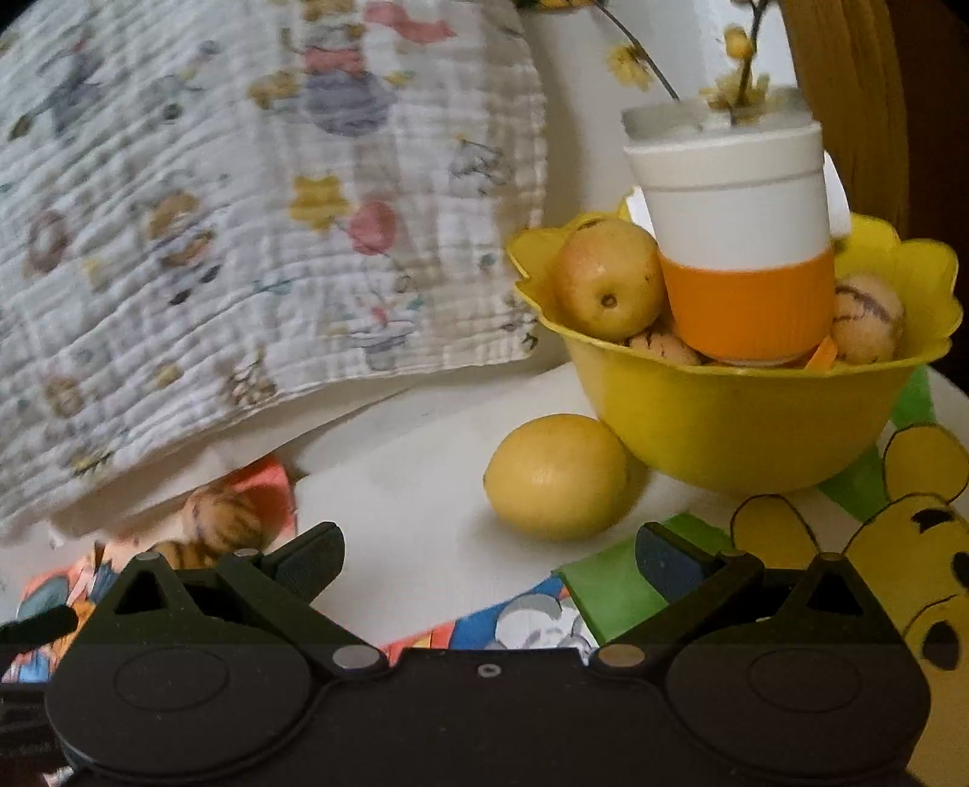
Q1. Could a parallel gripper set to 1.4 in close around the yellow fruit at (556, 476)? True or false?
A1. False

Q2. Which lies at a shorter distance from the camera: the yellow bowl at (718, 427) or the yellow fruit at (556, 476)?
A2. The yellow bowl

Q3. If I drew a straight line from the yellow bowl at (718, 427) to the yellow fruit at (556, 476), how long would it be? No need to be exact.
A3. About 3 in

